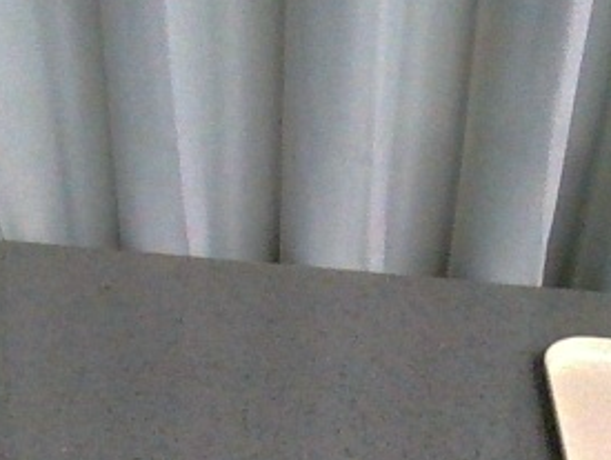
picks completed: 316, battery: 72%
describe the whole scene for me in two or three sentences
A dark grey speckled surface fills the lower part of the view, with a pale blue-grey curtain hanging in folds behind it. A flat cream-coloured object with a rounded corner is partly visible at the lower right. The rest of the surface looks empty.
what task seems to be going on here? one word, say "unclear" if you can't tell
unclear
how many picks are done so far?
316 picks
What's the z-distance of the pale grey pleated curtain @ 201,18 from the camera in m? Roughly is fine. Reply in plain English.
0.64 metres from the camera.
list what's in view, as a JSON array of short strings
["pale blue-grey curtain", "dark grey speckled surface", "cream rounded-corner object, partly out of frame"]
